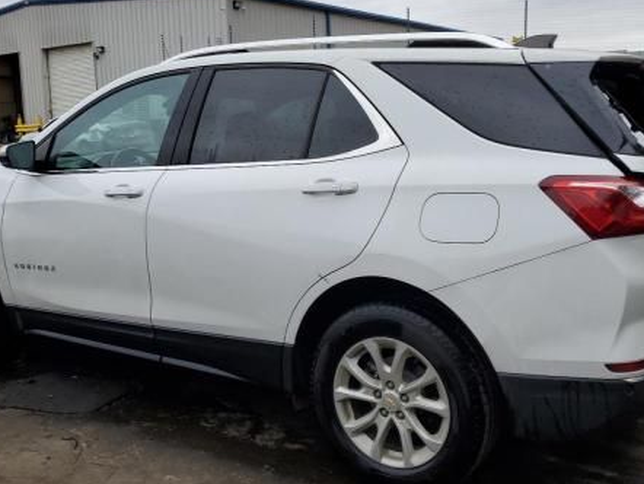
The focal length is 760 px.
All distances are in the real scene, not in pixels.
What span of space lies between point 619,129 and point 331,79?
3.86 feet

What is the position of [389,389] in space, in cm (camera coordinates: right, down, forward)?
(26, 57, 292)

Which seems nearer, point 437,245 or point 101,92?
point 437,245

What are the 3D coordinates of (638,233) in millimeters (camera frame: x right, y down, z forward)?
(1070, -27, 2546)

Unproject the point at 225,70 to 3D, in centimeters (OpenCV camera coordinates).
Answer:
(-46, -81, 358)

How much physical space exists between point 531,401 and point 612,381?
0.28 metres

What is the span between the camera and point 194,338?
3.44 metres

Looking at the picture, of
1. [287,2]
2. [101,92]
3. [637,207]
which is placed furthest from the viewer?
[287,2]

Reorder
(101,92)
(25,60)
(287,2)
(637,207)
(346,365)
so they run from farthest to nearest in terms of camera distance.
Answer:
(25,60)
(287,2)
(101,92)
(346,365)
(637,207)

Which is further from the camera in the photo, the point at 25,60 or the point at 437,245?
the point at 25,60

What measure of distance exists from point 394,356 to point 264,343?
0.61 m

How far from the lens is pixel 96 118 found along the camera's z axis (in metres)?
4.02

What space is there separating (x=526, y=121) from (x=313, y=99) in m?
0.93

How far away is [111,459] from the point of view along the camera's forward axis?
339 centimetres

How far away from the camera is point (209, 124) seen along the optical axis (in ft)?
11.6

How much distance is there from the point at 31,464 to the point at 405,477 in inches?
65.4

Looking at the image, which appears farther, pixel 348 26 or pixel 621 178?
pixel 348 26

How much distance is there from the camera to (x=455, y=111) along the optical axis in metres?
2.89

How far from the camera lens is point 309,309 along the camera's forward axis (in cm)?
308

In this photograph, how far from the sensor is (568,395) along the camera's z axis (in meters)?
2.58

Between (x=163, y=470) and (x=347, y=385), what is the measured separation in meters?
0.92

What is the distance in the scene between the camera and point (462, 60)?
9.74 ft

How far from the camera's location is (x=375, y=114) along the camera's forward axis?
3.04 meters
